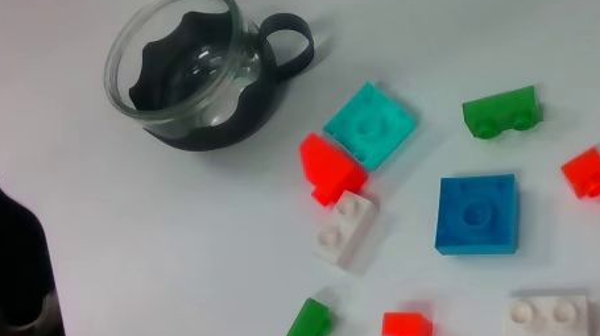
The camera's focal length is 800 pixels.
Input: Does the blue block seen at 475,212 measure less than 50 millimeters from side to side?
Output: Yes.
